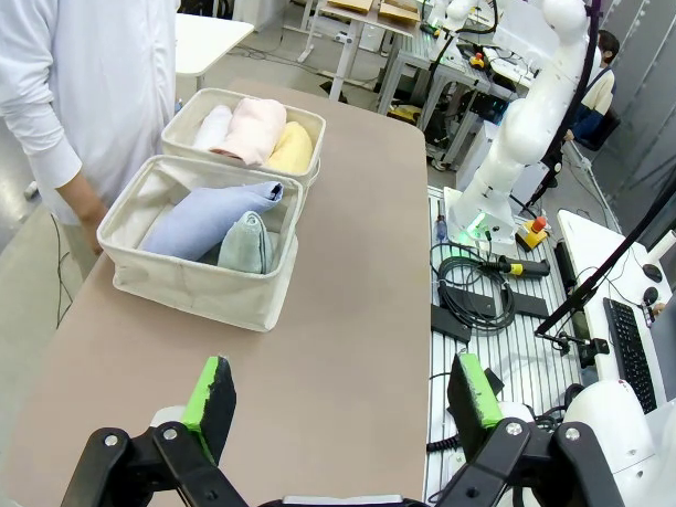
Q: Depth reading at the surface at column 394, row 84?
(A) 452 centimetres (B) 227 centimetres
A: (B)
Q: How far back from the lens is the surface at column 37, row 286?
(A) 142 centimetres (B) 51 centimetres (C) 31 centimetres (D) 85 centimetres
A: (A)
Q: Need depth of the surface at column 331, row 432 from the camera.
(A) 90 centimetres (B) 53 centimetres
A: (B)
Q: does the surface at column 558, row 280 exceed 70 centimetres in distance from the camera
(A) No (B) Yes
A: (B)
